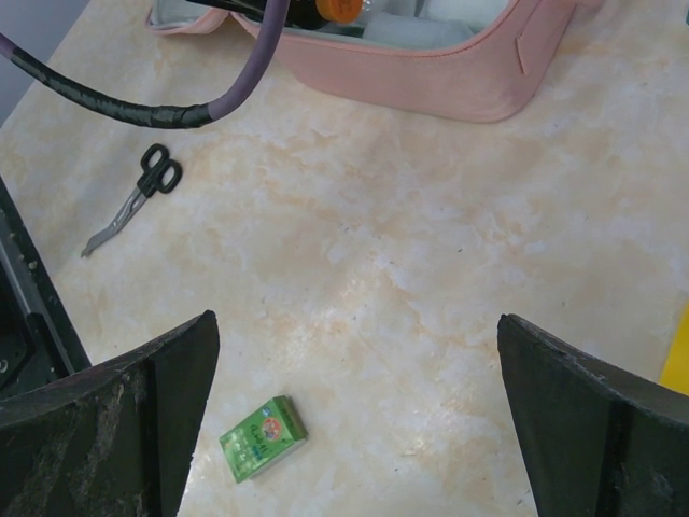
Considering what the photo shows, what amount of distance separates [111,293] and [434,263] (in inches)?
12.91

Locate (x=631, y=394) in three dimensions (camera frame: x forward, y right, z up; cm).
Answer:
(8.1, 5.2, -2.5)

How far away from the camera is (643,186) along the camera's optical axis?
263mm

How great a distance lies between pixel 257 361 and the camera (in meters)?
0.364

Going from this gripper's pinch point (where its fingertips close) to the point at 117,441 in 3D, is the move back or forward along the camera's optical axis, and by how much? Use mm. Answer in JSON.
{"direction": "back", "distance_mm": 60}

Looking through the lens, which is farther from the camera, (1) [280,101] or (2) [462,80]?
(1) [280,101]

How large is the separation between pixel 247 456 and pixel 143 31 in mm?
488

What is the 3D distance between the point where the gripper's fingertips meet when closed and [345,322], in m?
0.189

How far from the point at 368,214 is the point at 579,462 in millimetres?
270

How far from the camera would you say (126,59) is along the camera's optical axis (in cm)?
55.3

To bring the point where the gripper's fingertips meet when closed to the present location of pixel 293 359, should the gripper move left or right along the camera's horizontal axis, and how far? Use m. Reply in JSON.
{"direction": "left", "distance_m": 0.042}

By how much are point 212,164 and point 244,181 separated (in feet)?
0.157

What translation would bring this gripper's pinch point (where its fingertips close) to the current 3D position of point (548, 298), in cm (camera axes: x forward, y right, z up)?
(12.5, 11.9, -0.3)

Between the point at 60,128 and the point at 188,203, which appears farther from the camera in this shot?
the point at 60,128

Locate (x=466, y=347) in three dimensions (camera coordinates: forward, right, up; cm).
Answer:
(29.1, 7.8, -5.6)

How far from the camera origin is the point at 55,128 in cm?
59.0

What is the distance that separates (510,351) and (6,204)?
679 mm

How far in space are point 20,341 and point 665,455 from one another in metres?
0.582

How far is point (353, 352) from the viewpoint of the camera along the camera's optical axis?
12.86 inches

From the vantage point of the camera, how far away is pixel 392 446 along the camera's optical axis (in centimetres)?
29.8

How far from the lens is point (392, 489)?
0.292m

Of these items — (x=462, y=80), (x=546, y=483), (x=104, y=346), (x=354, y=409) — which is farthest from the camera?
(x=104, y=346)

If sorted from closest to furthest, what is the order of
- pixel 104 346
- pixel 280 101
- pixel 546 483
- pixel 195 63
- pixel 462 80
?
pixel 546 483 → pixel 462 80 → pixel 280 101 → pixel 104 346 → pixel 195 63

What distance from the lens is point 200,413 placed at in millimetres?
135

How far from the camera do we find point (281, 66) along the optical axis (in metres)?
0.429

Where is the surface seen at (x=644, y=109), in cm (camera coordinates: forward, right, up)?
(27.3, 18.3, 9.1)

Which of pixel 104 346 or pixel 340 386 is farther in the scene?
pixel 104 346
